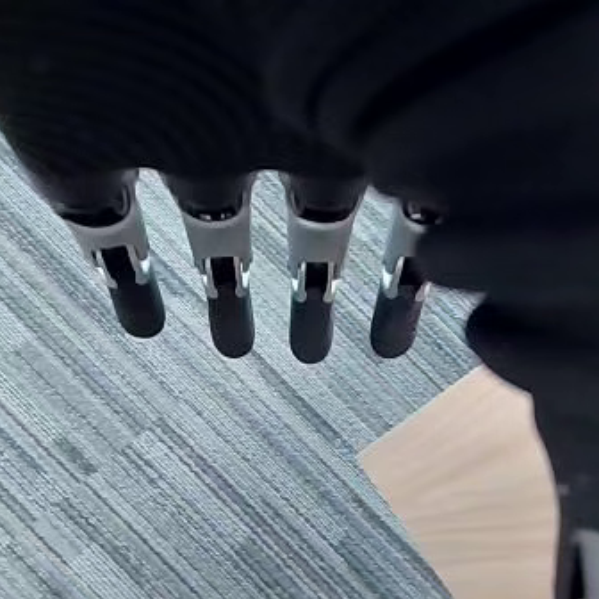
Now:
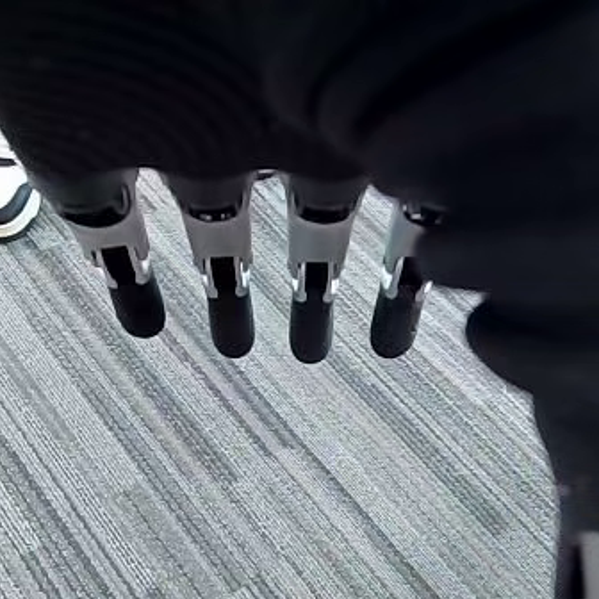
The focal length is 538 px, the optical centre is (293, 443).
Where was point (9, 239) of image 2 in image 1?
out of view
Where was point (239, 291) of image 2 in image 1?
on the gripper
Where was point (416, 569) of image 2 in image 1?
[306, 400]
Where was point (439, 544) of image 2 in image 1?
[328, 376]
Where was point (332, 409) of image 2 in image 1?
hidden
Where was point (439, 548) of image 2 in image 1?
[328, 379]
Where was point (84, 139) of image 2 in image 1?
on the gripper
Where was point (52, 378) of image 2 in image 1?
out of view
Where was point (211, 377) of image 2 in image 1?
hidden
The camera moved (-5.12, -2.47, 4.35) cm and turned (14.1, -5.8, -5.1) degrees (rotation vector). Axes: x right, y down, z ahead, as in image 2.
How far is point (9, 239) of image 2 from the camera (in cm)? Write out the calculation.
Match in image 1: out of view, so can't triangulate
Depth by eye ~ 65.1 cm
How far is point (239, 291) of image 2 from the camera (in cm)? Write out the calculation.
Match in image 1: it moves with the camera, so can't triangulate
Depth by eye ~ 15.6 cm
